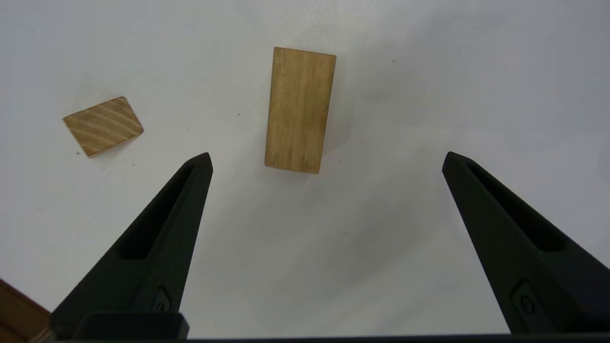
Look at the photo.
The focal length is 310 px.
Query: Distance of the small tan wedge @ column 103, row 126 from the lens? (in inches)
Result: 7.1 inches
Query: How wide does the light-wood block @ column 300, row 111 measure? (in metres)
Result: 0.029 metres
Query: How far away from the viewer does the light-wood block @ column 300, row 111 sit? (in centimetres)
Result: 15.0 centimetres
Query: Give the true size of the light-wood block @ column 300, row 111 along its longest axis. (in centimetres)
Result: 5.8 centimetres
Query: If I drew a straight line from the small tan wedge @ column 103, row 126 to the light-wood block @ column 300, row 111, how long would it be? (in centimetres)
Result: 12.2 centimetres
